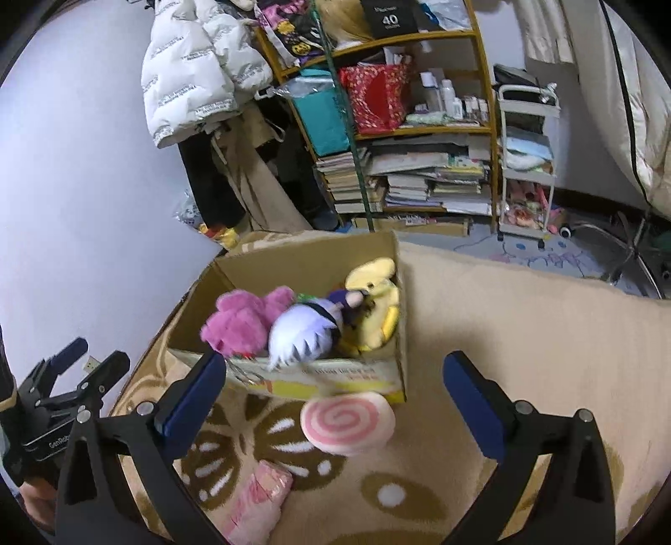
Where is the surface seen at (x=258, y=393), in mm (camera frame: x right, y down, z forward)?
(-90, 136, 277)

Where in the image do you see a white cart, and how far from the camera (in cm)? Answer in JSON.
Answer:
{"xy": [526, 168], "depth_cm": 58.9}

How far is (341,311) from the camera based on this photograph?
21.5 cm

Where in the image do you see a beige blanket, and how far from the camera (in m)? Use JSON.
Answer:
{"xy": [524, 327], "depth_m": 0.244}

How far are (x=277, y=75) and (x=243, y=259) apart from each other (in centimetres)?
79.1

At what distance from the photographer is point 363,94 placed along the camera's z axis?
68.4cm

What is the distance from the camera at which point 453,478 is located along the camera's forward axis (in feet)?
0.56

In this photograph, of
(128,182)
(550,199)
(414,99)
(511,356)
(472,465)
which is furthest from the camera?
(128,182)

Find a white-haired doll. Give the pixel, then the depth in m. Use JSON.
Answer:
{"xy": [300, 336], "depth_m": 0.181}

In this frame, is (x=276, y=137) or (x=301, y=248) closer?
(x=301, y=248)

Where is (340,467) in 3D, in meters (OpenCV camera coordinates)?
(0.005, 0.193, 0.213)

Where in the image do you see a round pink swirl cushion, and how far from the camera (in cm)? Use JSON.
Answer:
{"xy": [348, 424], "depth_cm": 19.5}

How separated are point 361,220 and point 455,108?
63.2 cm

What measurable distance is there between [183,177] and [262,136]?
0.47 m

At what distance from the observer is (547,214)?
663 mm

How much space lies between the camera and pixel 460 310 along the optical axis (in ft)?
0.96

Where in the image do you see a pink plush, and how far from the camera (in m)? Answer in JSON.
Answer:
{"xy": [241, 321], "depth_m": 0.203}

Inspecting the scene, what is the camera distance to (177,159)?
3.210 feet

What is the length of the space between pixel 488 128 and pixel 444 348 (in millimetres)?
724

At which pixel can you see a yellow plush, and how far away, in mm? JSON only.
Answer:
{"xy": [375, 302], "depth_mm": 266}

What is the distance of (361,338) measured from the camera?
0.26 meters

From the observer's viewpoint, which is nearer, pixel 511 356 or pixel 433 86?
pixel 511 356

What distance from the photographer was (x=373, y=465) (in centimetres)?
20.5
